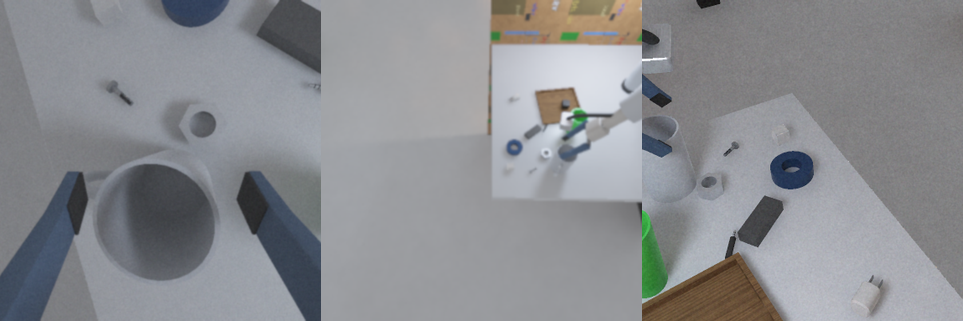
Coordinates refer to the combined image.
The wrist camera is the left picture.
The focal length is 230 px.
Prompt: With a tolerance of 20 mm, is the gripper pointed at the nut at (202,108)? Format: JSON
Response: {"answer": false}

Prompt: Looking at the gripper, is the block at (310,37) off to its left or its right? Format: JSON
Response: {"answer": "right"}

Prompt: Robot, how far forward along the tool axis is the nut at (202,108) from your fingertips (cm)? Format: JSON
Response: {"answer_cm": 10.8}

